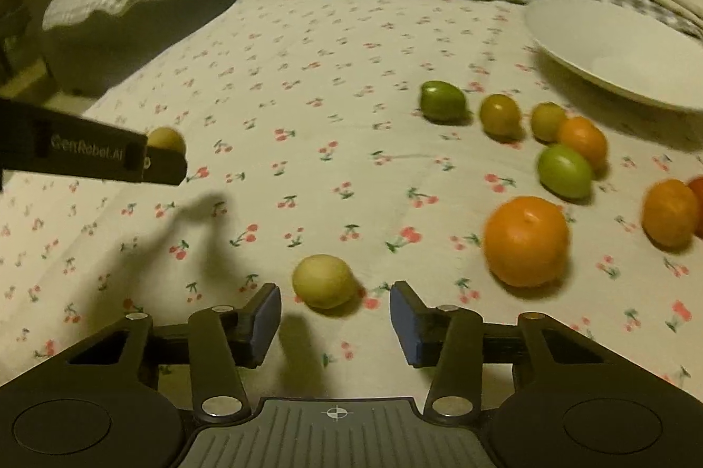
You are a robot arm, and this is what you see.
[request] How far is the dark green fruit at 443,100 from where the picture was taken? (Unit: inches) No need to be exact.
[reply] 10 in
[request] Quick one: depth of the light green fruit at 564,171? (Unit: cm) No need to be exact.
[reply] 19 cm
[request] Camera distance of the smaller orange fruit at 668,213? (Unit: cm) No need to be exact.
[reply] 15 cm
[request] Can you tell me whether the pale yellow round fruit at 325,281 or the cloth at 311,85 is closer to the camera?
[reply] the pale yellow round fruit
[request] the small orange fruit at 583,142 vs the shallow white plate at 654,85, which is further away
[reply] the shallow white plate
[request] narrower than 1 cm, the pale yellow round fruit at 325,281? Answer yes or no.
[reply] no
